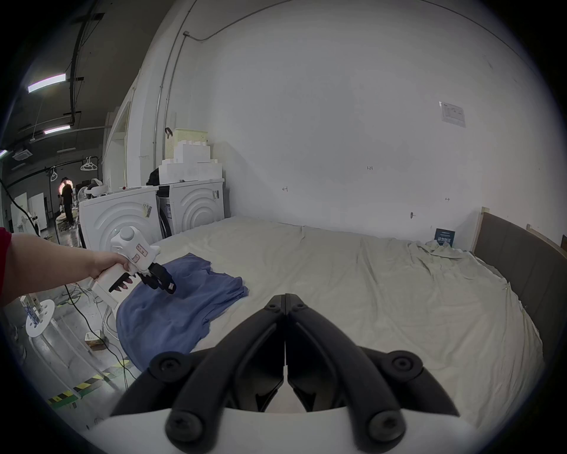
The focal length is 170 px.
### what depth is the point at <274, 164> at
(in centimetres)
132.6 cm

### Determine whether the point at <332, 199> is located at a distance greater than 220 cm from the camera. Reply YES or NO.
NO

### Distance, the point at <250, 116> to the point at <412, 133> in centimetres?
133.8 cm

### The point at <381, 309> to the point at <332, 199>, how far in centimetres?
89.8 cm

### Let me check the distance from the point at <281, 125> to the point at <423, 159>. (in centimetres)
109.7 cm

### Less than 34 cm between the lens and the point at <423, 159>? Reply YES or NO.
NO

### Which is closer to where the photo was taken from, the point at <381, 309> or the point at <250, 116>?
the point at <381, 309>

